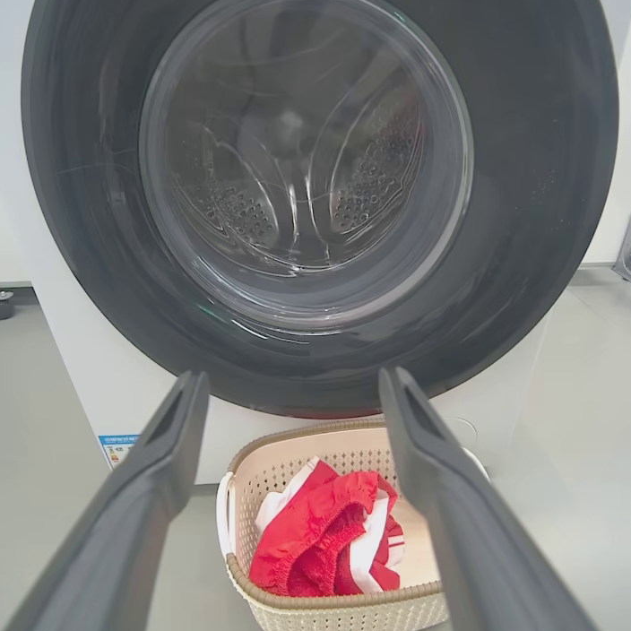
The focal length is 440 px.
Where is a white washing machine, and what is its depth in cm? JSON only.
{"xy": [299, 163], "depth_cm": 45.3}
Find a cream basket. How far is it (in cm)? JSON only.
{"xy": [351, 444], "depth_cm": 57.2}
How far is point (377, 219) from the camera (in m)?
0.475
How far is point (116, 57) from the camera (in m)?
0.345
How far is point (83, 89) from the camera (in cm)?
35.2
